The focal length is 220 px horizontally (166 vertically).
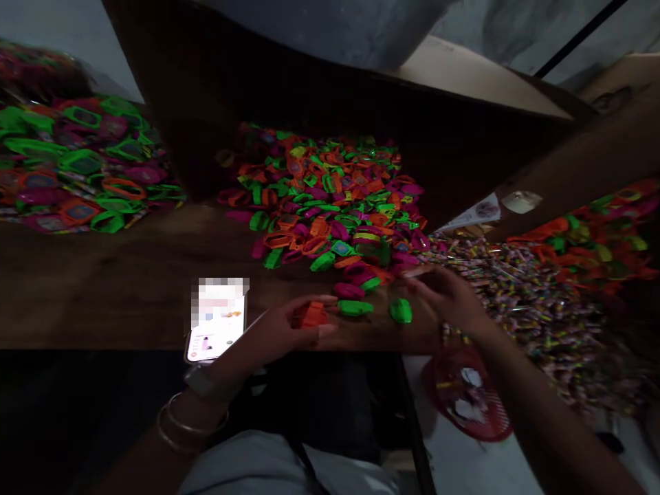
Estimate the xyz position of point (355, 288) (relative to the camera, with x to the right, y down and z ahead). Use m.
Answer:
(0.046, 0.098, 0.393)

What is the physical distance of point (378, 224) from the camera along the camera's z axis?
20.64 inches

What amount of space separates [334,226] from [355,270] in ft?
0.439

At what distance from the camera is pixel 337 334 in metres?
0.366

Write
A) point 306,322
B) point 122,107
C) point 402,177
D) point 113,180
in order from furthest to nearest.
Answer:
point 402,177 → point 122,107 → point 113,180 → point 306,322

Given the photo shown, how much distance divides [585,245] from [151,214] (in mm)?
1018

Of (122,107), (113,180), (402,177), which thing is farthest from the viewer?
(402,177)

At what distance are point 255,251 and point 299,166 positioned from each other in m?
0.307

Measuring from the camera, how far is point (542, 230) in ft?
1.888

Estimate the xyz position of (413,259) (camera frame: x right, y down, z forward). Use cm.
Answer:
(19.1, 3.6, 50.0)

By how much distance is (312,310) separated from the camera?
0.859 ft

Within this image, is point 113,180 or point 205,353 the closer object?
point 205,353

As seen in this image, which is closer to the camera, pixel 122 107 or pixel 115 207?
pixel 115 207

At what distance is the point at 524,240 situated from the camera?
589mm

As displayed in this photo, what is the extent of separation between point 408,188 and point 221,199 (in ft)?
1.537

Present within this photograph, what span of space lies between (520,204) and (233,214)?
66.6cm

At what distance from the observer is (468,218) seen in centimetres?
56.6

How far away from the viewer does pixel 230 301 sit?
32.9 centimetres

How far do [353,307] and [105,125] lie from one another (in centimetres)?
64.0

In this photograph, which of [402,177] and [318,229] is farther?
[402,177]

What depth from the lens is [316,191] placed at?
1.869 feet

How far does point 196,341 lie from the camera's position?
288 mm

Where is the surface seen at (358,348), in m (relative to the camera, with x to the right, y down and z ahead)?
(0.046, 0.222, 0.357)
